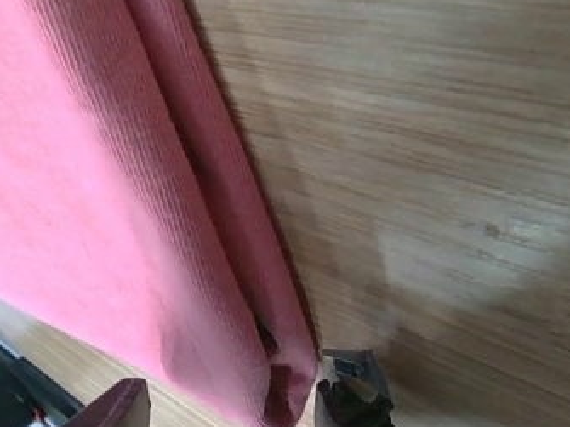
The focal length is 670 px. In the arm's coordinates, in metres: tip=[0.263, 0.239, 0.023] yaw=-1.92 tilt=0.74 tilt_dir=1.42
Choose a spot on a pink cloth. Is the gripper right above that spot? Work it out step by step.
Pink cloth: at (0, 55)
Spot straight below the gripper: (231, 391)
Gap right in the image ≈ -0.050 m
Gap up in the image ≈ 0.064 m
Image right, in the arm's axes = (cos(yaw), sin(yaw)) = (cos(-1.92), sin(-1.92)) = (-0.342, -0.940)
Image up, in the arm's axes = (-sin(yaw), cos(yaw)) = (0.940, -0.342)
Move = gap right × image right + gap up × image up = -0.050 × (-0.342, -0.940) + 0.064 × (0.940, -0.342) = (0.077, 0.025) m
Target = tip + move = (0.263, 0.239) + (0.077, 0.025) = (0.340, 0.264) m
Distance to move = √(0.077² + 0.025²) = 0.081 m
Lined up (within 0.02 m)? 0.081 ≥ 0.02, so no
